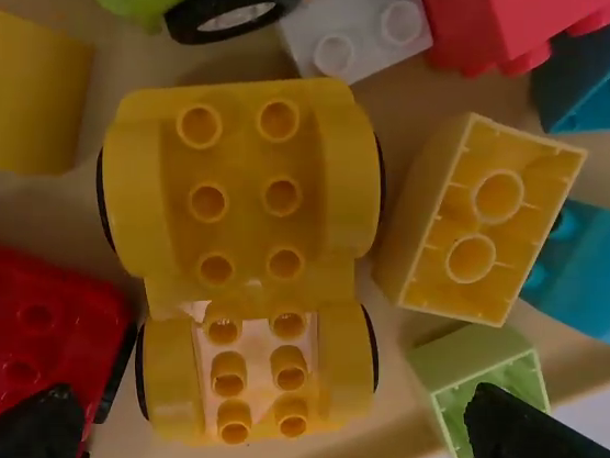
Input: What's the camera depth reading for the red brick seen at [511, 24] (centimetres)?
Output: 8.0 centimeters.
Input: Width across the upturned yellow brick seen at [479, 218], please. Give it in centimetres.
Output: 3.6 centimeters.
Input: Could you estimate how far the grey brick seen at [359, 29] is from the camera (centimetres)?
Output: 9.7 centimeters.
Input: In three-dimensional space, how far apart are the upturned yellow brick seen at [479, 218] and the grey brick seen at [359, 29] (centimetres)?
Output: 5.3 centimeters.
